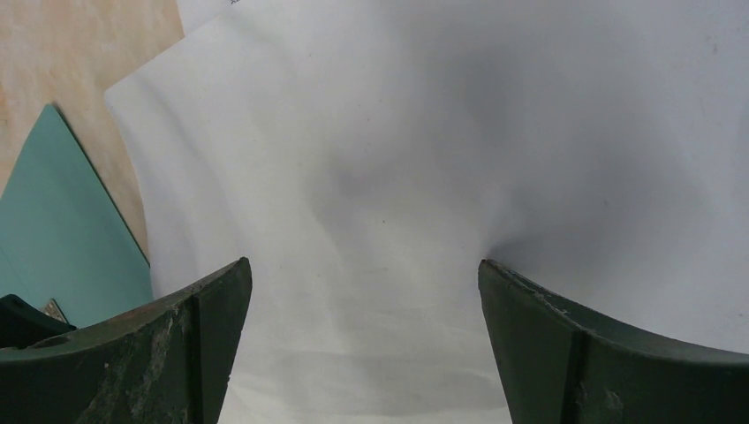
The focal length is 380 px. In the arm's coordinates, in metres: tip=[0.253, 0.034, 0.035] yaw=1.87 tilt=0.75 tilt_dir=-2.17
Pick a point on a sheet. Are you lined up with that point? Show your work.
Sheet: at (375, 141)
Spot straight below the gripper: (391, 248)
Gap right in the image ≈ -0.007 m
Gap up in the image ≈ 0.046 m
Image right, in the arm's axes = (cos(yaw), sin(yaw)) = (cos(1.87), sin(1.87)) = (-0.295, 0.956)
Image up, in the arm's axes = (-sin(yaw), cos(yaw)) = (-0.956, -0.295)
Move = gap right · image right + gap up · image up = -0.007 · (-0.295, 0.956) + 0.046 · (-0.956, -0.295) = (-0.042, -0.020) m
Target = tip + move = (0.253, 0.034) + (-0.042, -0.020) = (0.211, 0.014) m
Distance to move = √((-0.042)² + (-0.020)²) = 0.047 m
Lined up (within 0.02 m)? 0.047 ≥ 0.02, so no
